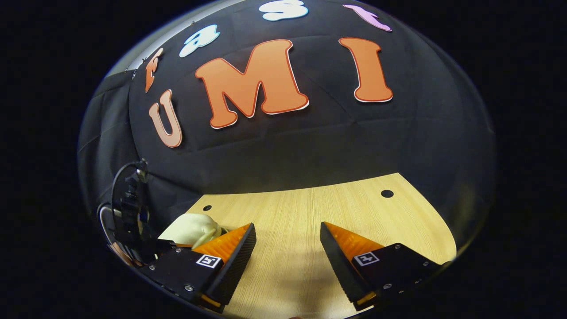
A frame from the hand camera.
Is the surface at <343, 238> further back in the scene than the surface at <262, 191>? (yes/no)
No
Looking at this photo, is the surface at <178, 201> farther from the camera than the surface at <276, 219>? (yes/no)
Yes
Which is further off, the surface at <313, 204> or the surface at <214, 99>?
The surface at <313, 204>
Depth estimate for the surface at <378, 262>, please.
6.0 centimeters
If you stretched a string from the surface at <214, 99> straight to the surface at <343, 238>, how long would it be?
54.3 centimeters
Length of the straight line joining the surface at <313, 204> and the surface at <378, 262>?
49.4 centimeters
